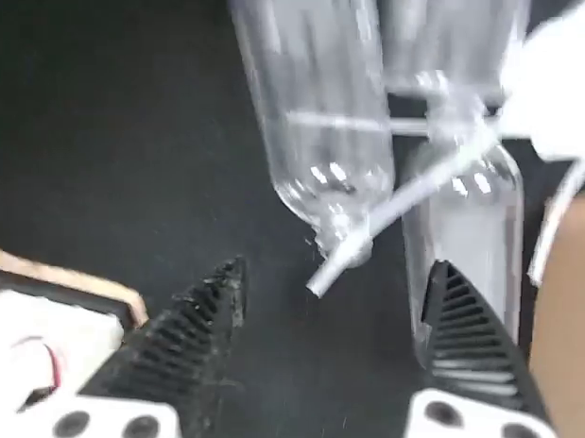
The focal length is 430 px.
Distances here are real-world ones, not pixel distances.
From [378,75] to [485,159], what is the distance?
6.2cm

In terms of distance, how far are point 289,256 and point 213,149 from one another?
63 mm

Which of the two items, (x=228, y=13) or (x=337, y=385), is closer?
(x=228, y=13)

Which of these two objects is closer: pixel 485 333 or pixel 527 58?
pixel 485 333

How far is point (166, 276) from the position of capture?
0.698 feet

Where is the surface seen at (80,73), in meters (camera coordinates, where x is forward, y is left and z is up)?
(0.172, 0.085, 0.059)

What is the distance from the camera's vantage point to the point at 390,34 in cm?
17.0

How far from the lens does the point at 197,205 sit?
196mm

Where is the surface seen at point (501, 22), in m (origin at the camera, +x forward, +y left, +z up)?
(0.171, -0.082, 0.077)

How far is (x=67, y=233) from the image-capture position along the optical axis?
201 mm

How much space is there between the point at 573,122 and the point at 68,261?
0.780 ft

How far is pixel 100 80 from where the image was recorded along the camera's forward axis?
17.3 cm

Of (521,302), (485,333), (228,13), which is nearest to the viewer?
(485,333)

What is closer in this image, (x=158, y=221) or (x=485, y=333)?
(x=485, y=333)

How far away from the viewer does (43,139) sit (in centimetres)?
18.2

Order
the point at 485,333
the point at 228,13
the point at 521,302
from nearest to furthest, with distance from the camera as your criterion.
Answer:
the point at 485,333 → the point at 228,13 → the point at 521,302

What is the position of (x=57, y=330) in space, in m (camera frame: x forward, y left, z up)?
(0.214, 0.118, -0.056)

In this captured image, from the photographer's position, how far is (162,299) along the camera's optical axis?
0.716 feet

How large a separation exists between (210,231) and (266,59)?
8.1 cm

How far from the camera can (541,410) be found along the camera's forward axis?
7.8cm

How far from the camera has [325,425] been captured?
261 mm

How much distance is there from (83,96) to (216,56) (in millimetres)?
58

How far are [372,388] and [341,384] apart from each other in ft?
0.060
